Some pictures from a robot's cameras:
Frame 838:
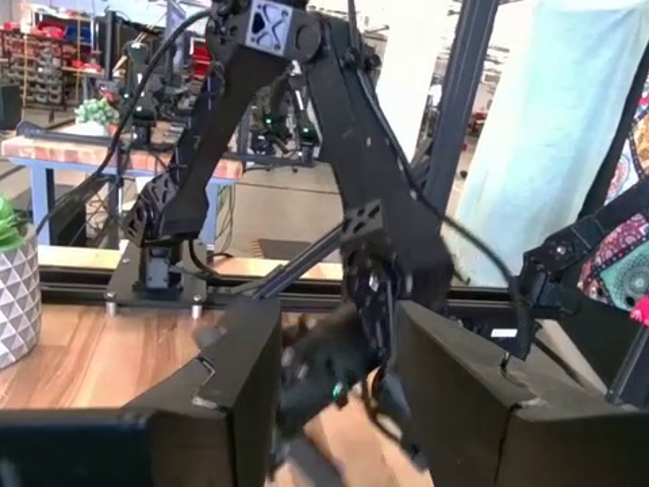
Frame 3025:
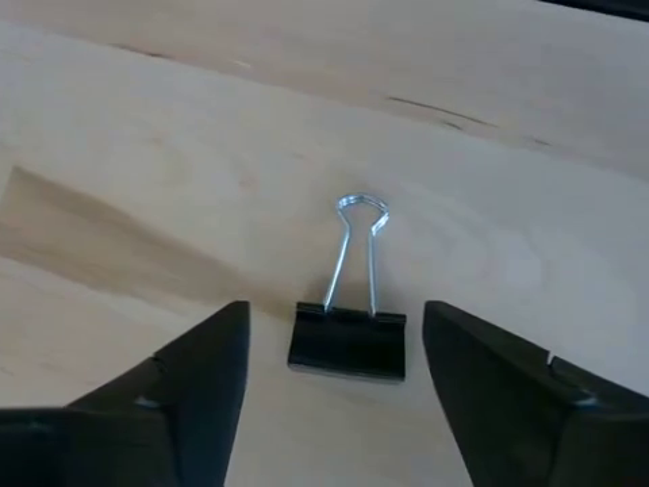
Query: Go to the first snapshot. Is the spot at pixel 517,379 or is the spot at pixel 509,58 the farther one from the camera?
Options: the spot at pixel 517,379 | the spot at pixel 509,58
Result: the spot at pixel 509,58
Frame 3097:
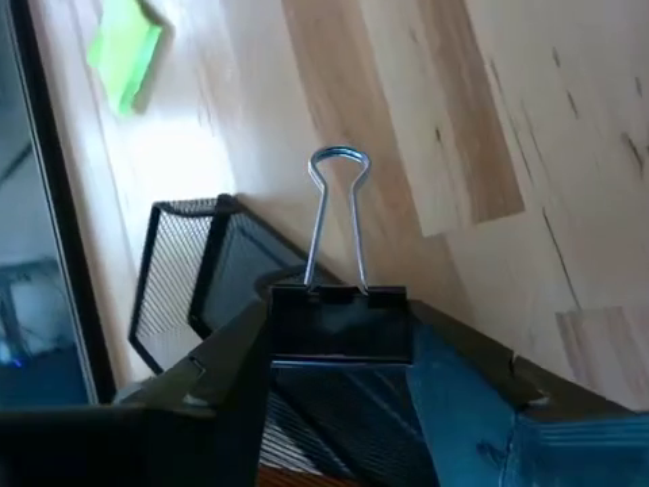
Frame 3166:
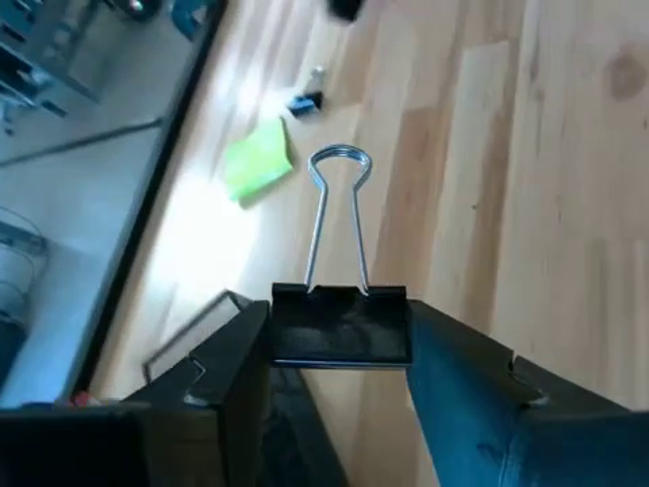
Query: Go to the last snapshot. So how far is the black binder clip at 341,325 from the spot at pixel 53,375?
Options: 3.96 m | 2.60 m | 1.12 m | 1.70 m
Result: 2.60 m
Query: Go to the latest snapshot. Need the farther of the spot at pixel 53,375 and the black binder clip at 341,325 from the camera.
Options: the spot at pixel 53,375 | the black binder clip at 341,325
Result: the spot at pixel 53,375
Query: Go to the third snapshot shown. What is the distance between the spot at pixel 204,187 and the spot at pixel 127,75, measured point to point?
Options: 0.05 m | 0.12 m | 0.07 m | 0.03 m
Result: 0.12 m
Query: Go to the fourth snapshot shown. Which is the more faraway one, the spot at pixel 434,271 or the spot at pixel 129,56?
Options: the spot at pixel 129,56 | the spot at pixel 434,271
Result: the spot at pixel 129,56
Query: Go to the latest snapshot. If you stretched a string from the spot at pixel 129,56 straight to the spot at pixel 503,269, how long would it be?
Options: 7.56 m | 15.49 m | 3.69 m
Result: 3.69 m
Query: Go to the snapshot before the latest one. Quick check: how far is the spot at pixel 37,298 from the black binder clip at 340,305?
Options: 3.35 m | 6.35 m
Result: 3.35 m
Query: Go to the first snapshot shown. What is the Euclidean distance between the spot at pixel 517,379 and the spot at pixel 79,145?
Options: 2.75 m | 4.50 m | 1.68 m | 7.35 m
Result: 1.68 m
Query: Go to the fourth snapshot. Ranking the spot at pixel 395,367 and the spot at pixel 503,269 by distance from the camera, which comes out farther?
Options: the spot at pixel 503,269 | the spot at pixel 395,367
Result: the spot at pixel 503,269
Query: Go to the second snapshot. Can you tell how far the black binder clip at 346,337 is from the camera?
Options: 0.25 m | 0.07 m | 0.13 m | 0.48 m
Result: 0.13 m
